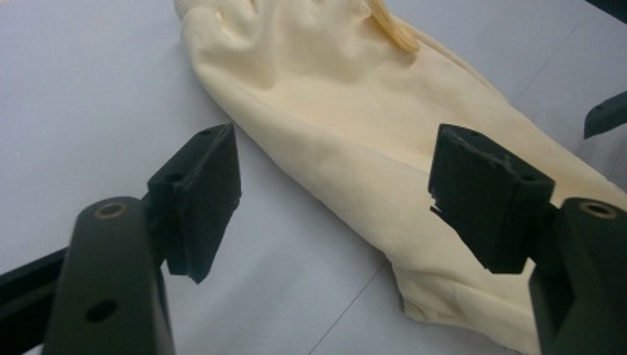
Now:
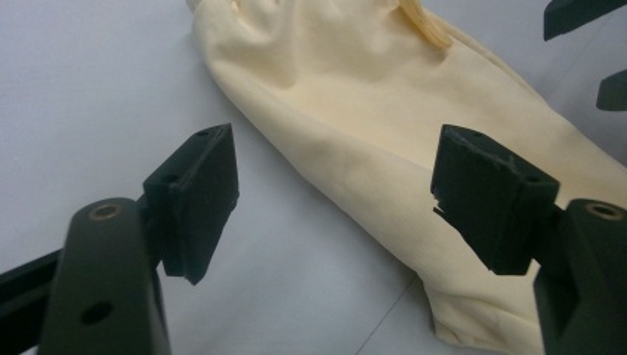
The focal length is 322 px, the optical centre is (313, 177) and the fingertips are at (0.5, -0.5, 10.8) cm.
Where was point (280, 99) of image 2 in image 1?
[262, 99]
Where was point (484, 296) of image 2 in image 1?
[442, 271]
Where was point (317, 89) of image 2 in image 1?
[296, 90]
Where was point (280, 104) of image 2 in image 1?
[262, 104]
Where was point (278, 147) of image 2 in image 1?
[261, 144]
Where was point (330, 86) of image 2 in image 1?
[308, 88]
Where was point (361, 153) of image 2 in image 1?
[340, 148]
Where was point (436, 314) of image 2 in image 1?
[403, 291]
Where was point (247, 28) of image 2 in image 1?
[230, 35]
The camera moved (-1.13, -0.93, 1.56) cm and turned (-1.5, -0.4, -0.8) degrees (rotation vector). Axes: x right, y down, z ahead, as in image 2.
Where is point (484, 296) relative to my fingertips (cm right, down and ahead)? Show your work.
Same point in image 1: (442, 271)
Lens distortion: small
Corrected for the turn = (442, 271) rotated by (1.5, 0.4, 0.8) degrees = (442, 264)
Shift in x = 442 - 484 = -42 px
Pixels from centre = 442 - 313 = 129 px
Depth = (focal length * move right - pixels from centre * move ahead) / shift = (322 * (-1.13) - 129 * 1.56) / (-42) = (-363.86 - 201.24) / (-42) = -565.1 / (-42) = 13.5 cm
Right of the camera = (x - centre x) * depth / focal length = (484 - 313) * 13.5 / 322 = 7.2 cm
Down from the camera = (y - centre y) * depth / focal length = (296 - 177) * 13.5 / 322 = 5.0 cm
From the fingertips = (right, down, depth) - fingertips = (7.2, 5.0, 13.5) - (0.5, -0.5, 10.8) = (6.7, 5.5, 2.7) cm
Would the fingertips close on that exact spot? no
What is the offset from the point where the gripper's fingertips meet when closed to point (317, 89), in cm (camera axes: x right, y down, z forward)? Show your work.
Same point in image 1: (296, 90)
Lens distortion: small
Corrected for the turn = (296, 90) rotated by (1.5, 0.4, 0.8) degrees = (299, 81)
Shift in x = 299 - 317 = -18 px
Pixels from centre = 299 - 313 = -14 px
Depth = (focal length * move right - pixels from centre * move ahead) / shift = (322 * (-1.13) - (-14) * 1.56) / (-18) = (-363.86 - (-21.84)) / (-18) = -342.02 / (-18) = 19.0 cm
Right of the camera = (x - centre x) * depth / focal length = (317 - 313) * 19.0 / 322 = 0.2 cm
Down from the camera = (y - centre y) * depth / focal length = (89 - 177) * 19.0 / 322 = -5.2 cm
From the fingertips = (right, down, depth) - fingertips = (0.2, -5.2, 19.0) - (0.5, -0.5, 10.8) = (-0.3, -4.7, 8.2) cm
Would the fingertips close on that exact spot? no
